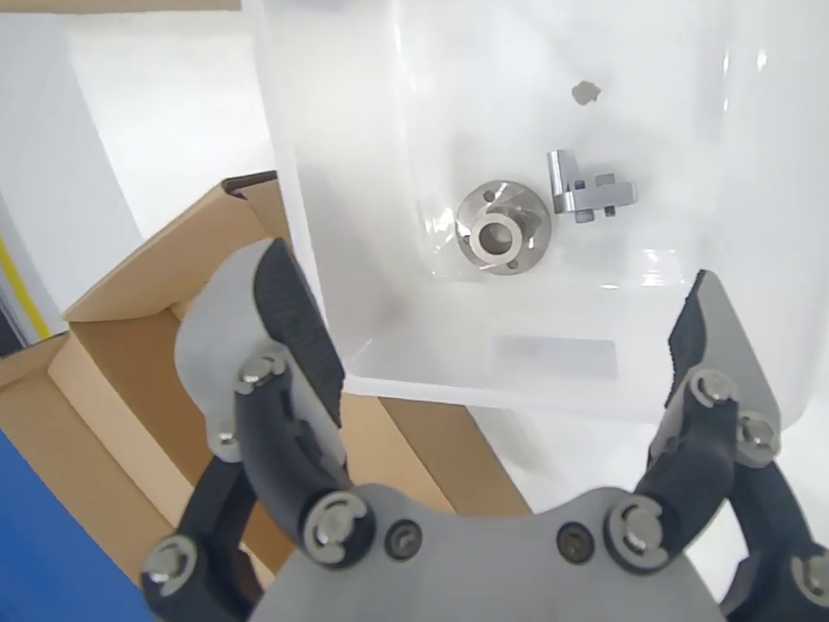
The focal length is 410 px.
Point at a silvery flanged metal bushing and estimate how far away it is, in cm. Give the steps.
Pixel: (504, 225)
Endpoints: (455, 227), (550, 227)
Apparent size = 550 - 455 = 95 px
True size ~ 5.3 cm
Depth = focal length * true size / apparent size = 410 * 5.3 / 95 = 22.9 cm
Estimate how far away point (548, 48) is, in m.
0.201
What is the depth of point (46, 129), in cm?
108.3
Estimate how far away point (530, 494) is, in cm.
30.8
